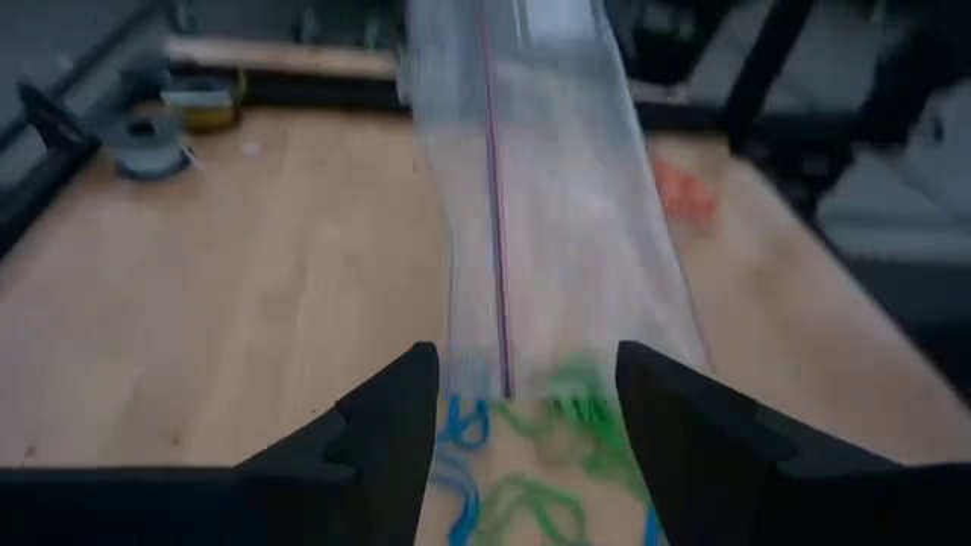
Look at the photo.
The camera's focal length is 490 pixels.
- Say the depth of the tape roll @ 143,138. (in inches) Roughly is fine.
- 17 in
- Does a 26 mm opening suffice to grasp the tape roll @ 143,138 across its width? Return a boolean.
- false
